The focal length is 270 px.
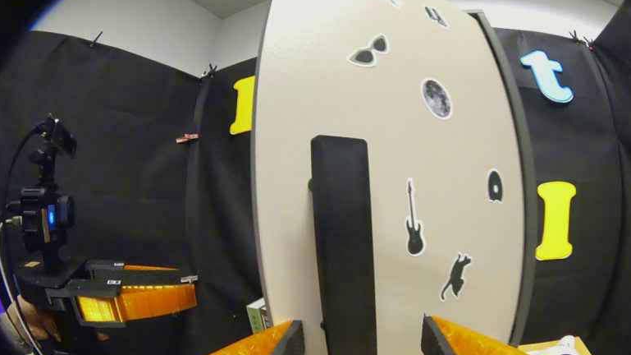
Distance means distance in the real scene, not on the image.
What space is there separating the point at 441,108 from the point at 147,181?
104.4 cm

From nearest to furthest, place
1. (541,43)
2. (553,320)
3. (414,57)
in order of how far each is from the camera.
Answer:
(414,57)
(553,320)
(541,43)

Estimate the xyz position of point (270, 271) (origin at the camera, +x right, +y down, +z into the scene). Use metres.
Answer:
(-0.025, 0.054, 0.127)

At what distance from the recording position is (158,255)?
2.822 ft

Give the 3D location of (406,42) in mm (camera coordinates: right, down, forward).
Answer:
(78, -147, 206)

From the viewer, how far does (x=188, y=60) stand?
4.055 feet

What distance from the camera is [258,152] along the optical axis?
13.4 centimetres

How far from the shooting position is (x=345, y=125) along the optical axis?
6.33 inches

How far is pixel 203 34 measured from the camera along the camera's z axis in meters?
1.335

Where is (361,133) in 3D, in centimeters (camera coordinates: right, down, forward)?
(2.9, -3.3, 16.6)

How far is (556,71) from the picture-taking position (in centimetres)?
58.1

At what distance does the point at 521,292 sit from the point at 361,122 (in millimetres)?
342

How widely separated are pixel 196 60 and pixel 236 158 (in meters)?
0.863

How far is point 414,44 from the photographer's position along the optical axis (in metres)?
0.211

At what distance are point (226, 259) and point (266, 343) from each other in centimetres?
91.4

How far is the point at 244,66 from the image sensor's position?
3.494ft

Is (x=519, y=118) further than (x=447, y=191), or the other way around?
(x=519, y=118)

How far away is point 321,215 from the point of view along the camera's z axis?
0.442 feet

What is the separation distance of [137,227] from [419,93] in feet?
3.444

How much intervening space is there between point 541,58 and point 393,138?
3.309 feet

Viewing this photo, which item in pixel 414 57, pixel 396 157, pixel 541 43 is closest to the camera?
pixel 396 157

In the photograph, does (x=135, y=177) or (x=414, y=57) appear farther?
(x=135, y=177)

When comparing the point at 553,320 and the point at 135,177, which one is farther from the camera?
the point at 135,177
